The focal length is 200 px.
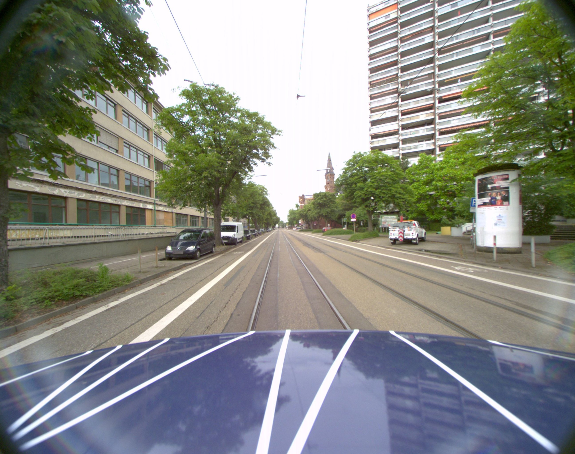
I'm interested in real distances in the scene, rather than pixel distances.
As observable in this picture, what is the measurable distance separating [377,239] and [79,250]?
79.3 ft

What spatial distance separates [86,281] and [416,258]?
43.0 feet

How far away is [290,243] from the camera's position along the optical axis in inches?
803

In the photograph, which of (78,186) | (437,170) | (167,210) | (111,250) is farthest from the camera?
(167,210)

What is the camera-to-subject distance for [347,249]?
15.2 meters

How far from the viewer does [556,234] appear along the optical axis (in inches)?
572

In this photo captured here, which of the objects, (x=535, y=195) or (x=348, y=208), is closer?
(x=535, y=195)

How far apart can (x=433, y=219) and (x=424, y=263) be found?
2518 cm

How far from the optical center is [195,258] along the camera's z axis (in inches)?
434

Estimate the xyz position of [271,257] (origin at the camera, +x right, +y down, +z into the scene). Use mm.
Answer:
(-970, 1587, 11499)

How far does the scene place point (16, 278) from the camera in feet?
15.4

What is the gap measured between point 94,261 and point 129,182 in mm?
24921

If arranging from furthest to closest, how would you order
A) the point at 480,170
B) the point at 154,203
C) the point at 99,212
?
1. the point at 154,203
2. the point at 99,212
3. the point at 480,170

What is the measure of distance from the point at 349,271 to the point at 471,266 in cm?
521

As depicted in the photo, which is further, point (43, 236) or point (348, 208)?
point (348, 208)

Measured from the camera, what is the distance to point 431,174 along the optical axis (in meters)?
30.2

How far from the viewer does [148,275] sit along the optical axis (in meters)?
7.59

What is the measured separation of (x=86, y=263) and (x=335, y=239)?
2285 cm

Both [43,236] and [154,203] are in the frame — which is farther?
[154,203]

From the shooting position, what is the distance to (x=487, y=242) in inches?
385

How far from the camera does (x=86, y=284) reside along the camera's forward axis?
5423 mm

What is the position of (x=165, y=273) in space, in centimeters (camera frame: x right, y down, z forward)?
(-487, 176, 802)

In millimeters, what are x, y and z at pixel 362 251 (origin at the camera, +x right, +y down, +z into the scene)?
(5021, 1489, 13805)
